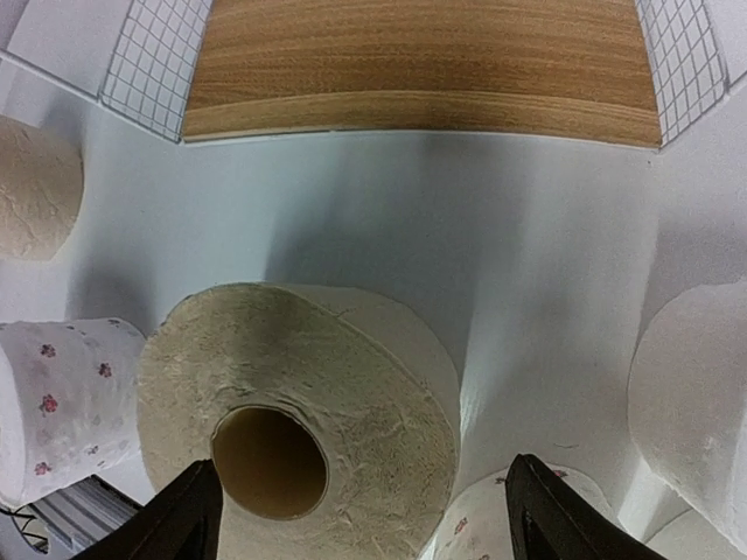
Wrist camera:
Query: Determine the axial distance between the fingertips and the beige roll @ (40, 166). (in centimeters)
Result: 18.6 centimeters.
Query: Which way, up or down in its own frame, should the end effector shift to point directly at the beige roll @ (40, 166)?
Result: Up.
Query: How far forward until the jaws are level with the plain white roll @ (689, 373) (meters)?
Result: 0.031 meters.
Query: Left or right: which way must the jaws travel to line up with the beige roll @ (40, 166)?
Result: Left.
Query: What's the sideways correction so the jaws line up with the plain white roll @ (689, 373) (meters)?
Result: 0.132 meters right.
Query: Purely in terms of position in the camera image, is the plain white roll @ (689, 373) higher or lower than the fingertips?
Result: Higher.
